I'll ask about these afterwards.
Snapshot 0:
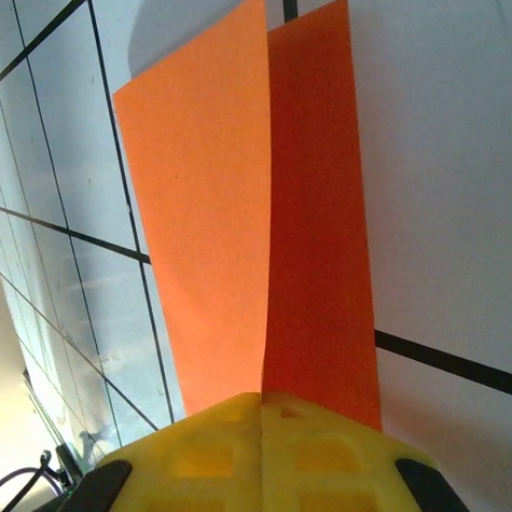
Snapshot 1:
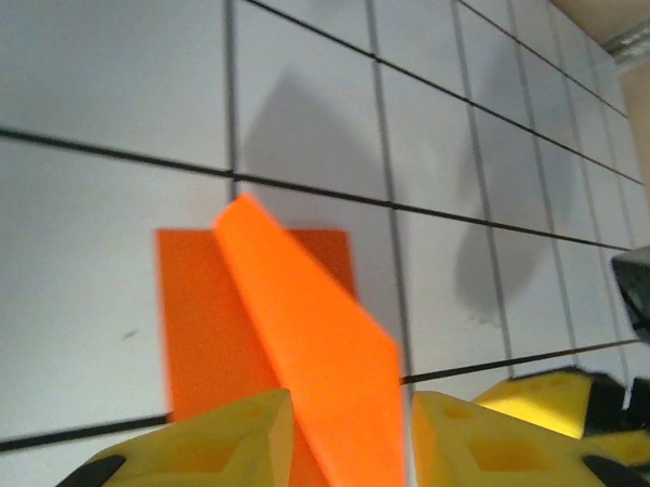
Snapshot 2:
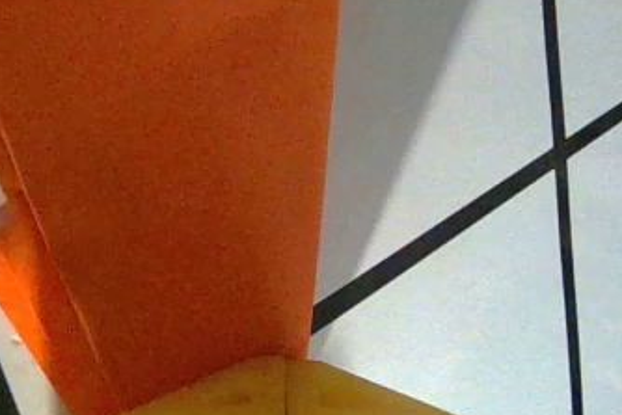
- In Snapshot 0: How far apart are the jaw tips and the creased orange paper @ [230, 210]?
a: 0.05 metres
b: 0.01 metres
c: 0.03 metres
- a
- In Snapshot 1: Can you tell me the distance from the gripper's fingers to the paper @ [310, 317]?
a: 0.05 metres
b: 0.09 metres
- b
